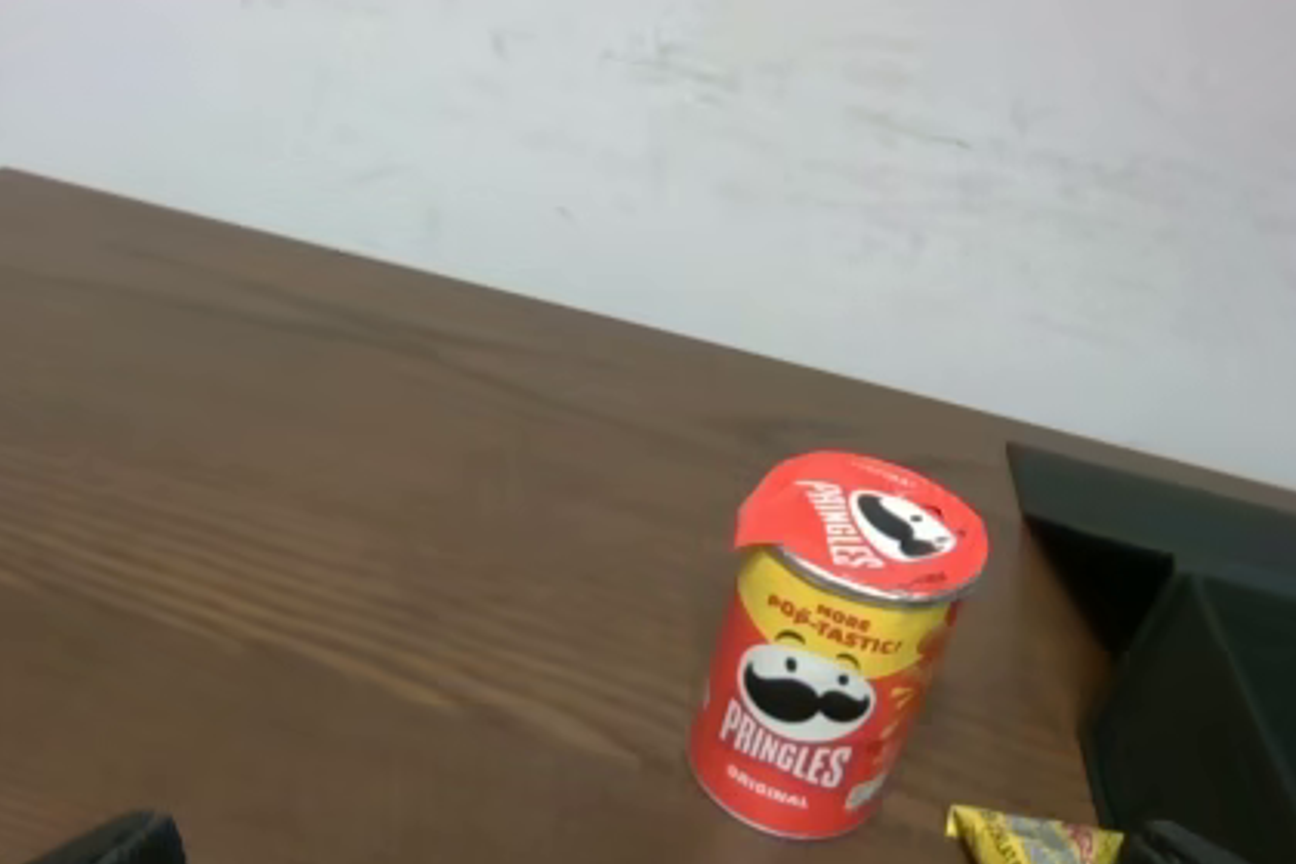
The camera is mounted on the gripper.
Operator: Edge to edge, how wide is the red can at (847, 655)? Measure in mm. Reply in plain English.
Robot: The estimated width of the red can at (847, 655) is 59 mm.
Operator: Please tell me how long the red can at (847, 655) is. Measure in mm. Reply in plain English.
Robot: End to end, the red can at (847, 655) spans about 120 mm.
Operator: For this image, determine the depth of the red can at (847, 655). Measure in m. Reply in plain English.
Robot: Looking through the camera, the red can at (847, 655) is about 0.269 m away.
